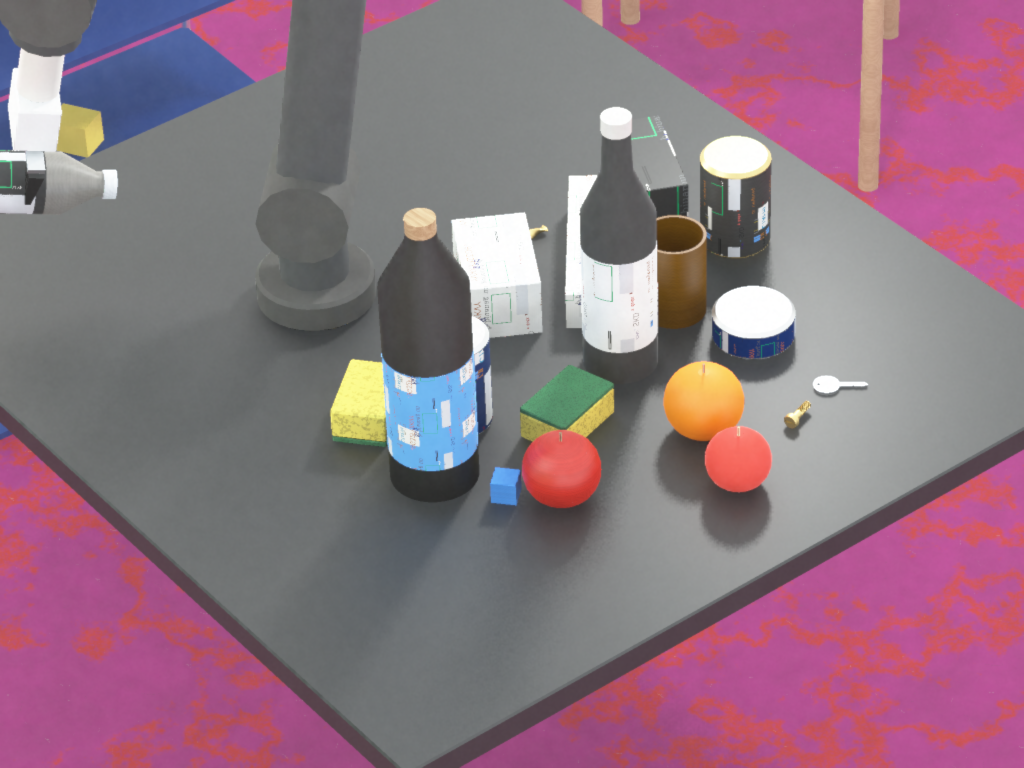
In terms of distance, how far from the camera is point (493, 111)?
423.6 centimetres

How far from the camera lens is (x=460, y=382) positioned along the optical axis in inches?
143.34

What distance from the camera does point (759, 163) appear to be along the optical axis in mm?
3953

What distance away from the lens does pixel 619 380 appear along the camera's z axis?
3849 millimetres

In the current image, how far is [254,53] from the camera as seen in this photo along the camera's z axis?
559.3 centimetres

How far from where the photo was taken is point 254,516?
3710 mm

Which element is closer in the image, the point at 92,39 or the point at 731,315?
the point at 731,315

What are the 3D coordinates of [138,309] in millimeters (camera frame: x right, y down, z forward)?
(-388, -77, 3975)

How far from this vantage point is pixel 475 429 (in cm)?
370.2

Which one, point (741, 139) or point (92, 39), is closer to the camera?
point (741, 139)

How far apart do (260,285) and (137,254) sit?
17.6cm

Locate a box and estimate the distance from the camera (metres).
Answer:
(500, 272), 3.896 metres

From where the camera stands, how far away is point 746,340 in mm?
3856

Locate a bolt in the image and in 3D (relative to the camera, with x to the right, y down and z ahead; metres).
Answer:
[794,417], at (0.279, 0.033, 3.779)

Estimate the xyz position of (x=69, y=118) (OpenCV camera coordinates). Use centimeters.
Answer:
(-57.2, -34.3, 493.8)

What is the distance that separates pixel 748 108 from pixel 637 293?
1.696 metres

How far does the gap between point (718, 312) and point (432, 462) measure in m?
0.377

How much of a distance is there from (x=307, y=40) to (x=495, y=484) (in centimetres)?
47.3
